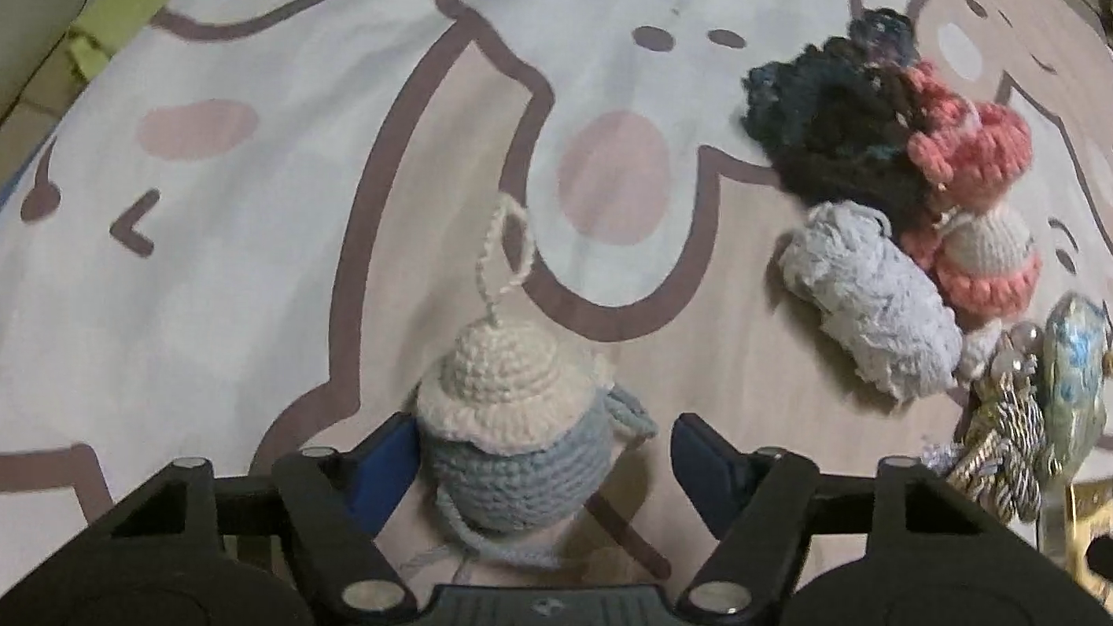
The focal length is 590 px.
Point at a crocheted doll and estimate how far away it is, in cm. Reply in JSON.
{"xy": [519, 411], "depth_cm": 13.4}
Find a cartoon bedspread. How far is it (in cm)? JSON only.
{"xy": [537, 0], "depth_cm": 24.9}
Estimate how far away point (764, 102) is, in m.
0.237
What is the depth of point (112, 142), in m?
0.171
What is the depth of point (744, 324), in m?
0.201
